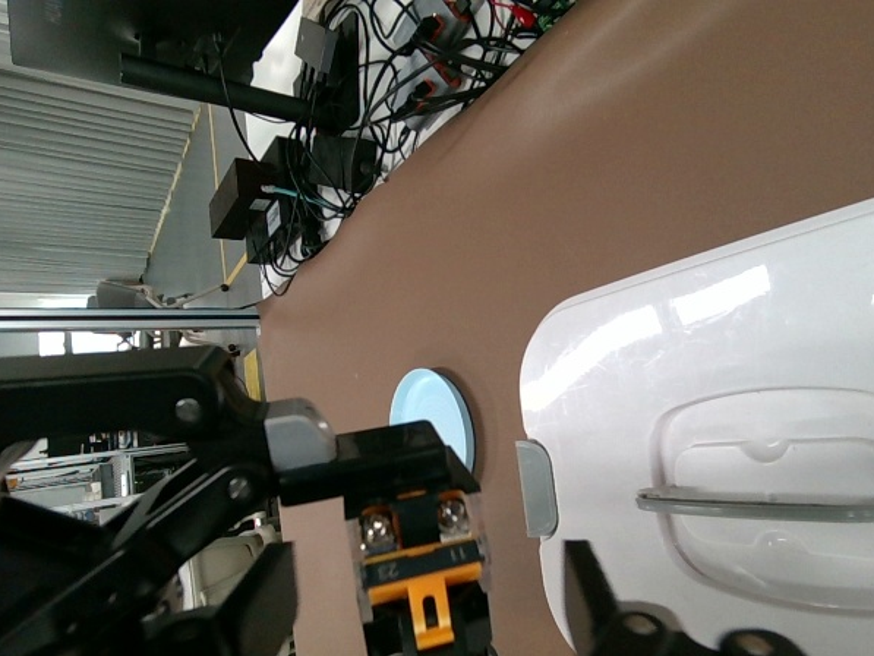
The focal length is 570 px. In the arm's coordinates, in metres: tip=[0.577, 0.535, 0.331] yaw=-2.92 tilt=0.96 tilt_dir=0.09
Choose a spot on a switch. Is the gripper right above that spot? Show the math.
Switch: at (420, 564)
Where the gripper would land: (744, 473)
Offset right in the image ≈ 0.021 m, after correcting for the viewing angle (in raw pixels, the point is left of the landing spot)
Offset up in the image ≈ 0.009 m, after correcting for the viewing angle (in raw pixels, the point is below the landing spot)
Image right, in the arm's axes = (cos(yaw), sin(yaw)) = (cos(-2.92), sin(-2.92)) = (-0.976, -0.220)
Image up, in the arm's axes = (-sin(yaw), cos(yaw)) = (0.220, -0.976)
Move = offset right · image right + offset up · image up = 0.021 · (-0.976, -0.220) + 0.009 · (0.220, -0.976) = (-0.019, -0.013) m
Goal = tip + move = (0.577, 0.535) + (-0.019, -0.013) = (0.558, 0.522) m
Length of the move = √((-0.019)² + (-0.013)²) = 0.023 m
Lined up (within 0.02 m)? 0.023 ≥ 0.02, so no
